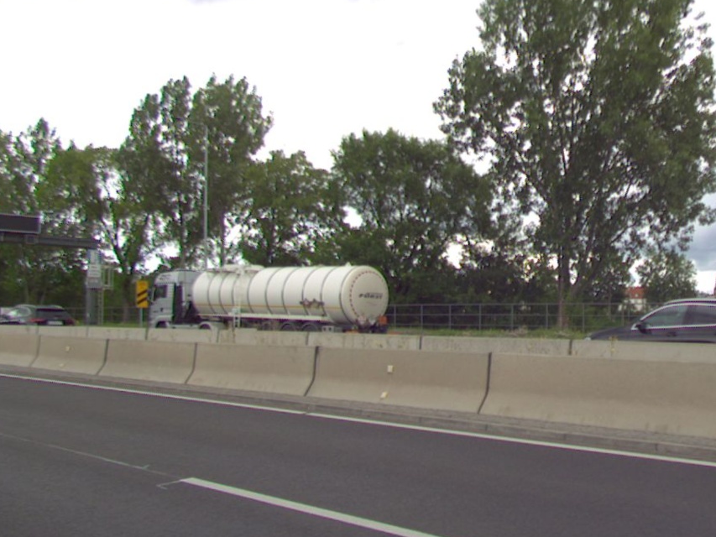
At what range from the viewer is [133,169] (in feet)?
202

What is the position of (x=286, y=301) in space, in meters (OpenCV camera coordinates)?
(-2.58, 1.25, 33.06)

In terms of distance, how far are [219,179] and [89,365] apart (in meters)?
39.7

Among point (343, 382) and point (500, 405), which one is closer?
point (500, 405)

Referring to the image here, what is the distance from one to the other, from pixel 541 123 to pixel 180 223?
34928 mm

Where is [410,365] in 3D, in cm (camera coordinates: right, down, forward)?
(72, 126, 1121)

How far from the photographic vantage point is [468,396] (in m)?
10.3

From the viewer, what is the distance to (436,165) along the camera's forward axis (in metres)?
49.2

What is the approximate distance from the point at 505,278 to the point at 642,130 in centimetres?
1416

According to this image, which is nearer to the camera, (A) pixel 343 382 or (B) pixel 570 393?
(B) pixel 570 393

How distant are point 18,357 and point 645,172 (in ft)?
80.4

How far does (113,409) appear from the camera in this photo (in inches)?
496

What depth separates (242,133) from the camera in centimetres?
5889

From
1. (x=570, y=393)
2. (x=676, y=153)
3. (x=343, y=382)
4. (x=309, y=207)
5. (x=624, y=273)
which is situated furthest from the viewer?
(x=309, y=207)

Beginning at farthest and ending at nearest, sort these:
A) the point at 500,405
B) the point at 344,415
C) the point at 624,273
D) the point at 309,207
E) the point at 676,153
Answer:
the point at 309,207 > the point at 624,273 > the point at 676,153 > the point at 344,415 > the point at 500,405

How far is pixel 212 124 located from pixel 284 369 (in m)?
45.0

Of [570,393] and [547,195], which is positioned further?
[547,195]

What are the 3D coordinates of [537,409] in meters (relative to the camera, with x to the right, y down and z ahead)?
(2.05, 1.57, 9.36)

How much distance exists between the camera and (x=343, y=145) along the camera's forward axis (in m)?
46.9

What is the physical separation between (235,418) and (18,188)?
74536 mm

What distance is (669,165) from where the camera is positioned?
106ft

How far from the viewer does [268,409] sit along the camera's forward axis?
39.1 ft

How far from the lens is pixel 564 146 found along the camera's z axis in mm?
41736
